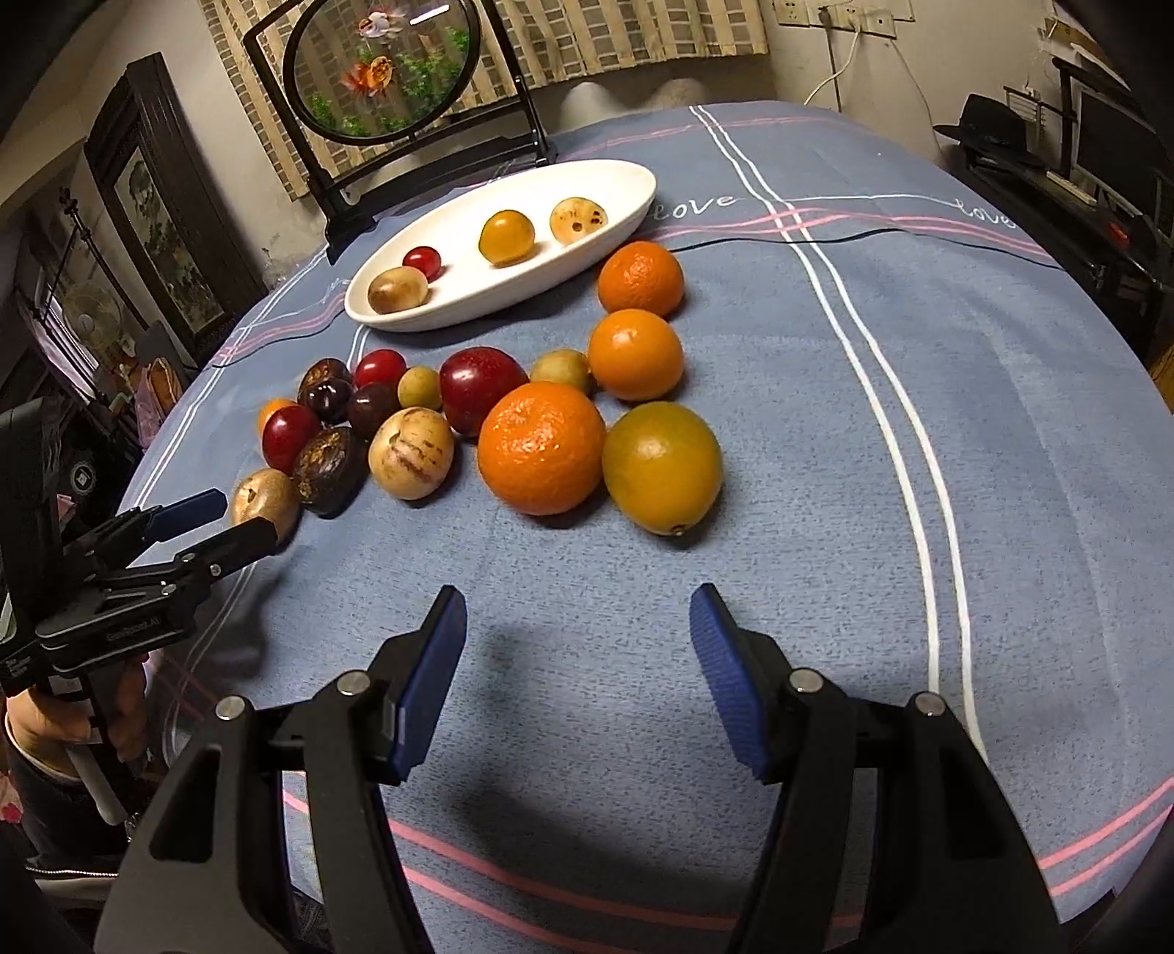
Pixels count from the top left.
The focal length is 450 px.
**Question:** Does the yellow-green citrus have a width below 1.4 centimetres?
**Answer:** No

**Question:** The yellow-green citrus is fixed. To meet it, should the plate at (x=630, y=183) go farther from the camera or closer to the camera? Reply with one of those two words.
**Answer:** Closer

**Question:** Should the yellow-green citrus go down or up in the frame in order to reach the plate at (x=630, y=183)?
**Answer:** Up

